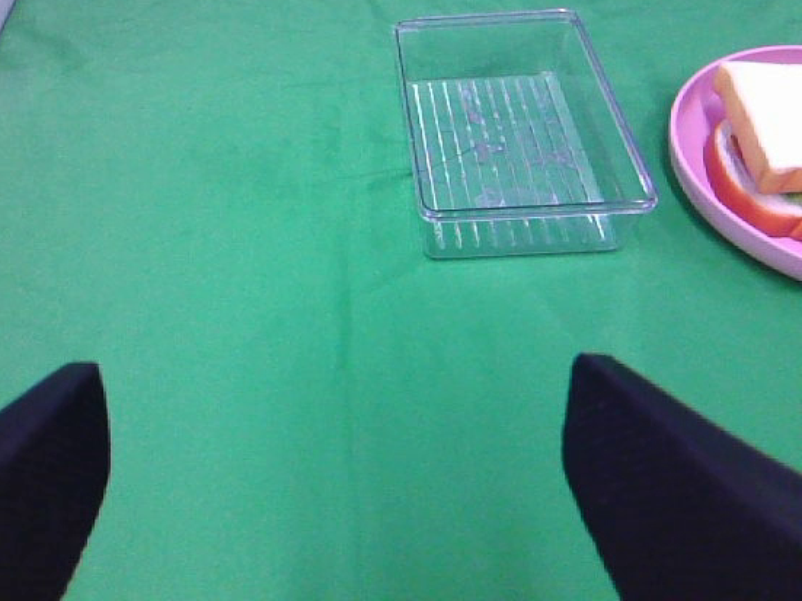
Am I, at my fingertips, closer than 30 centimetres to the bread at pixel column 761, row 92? no
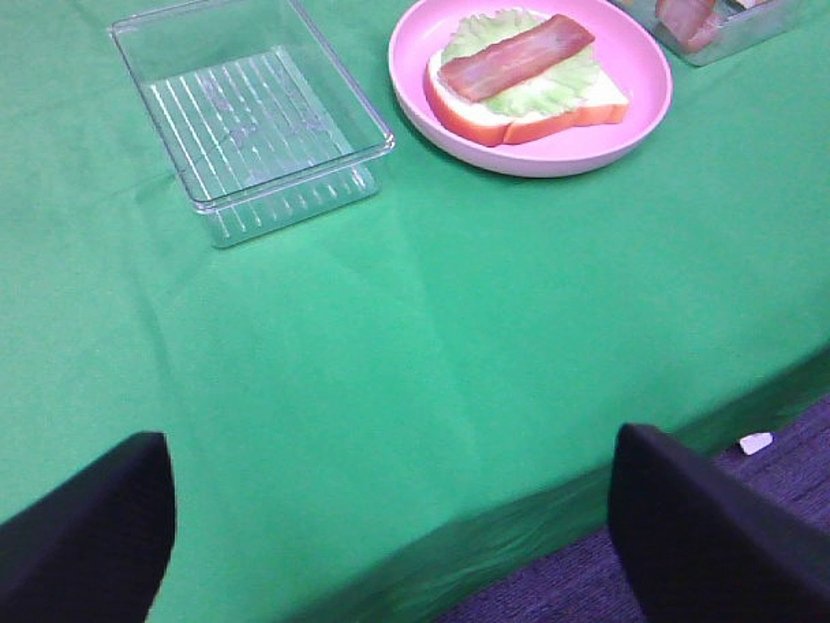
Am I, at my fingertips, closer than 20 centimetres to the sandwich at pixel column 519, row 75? no
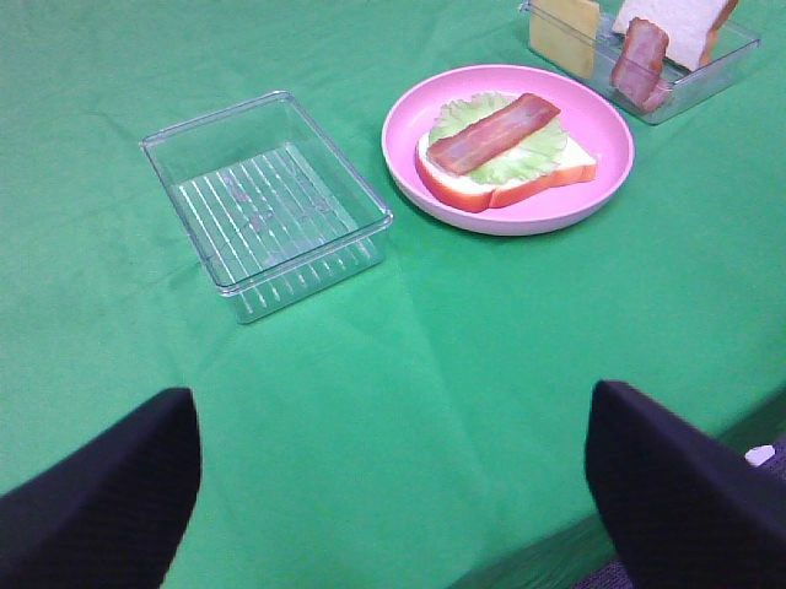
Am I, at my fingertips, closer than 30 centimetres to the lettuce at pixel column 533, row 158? no
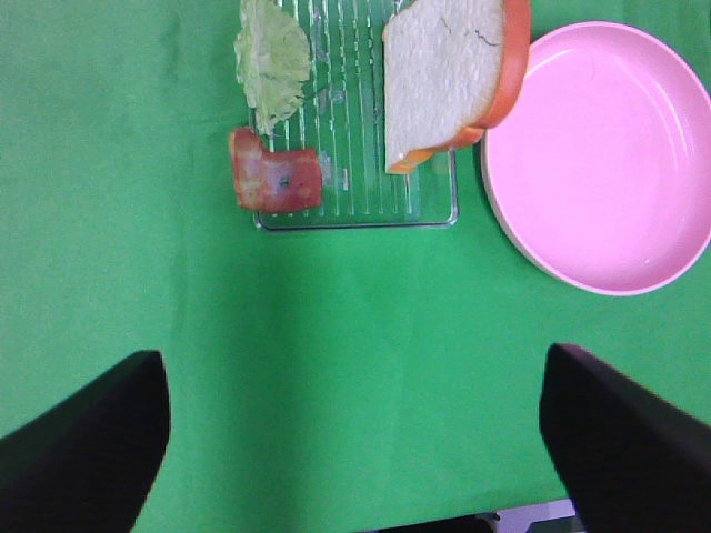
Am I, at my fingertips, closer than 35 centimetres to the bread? yes
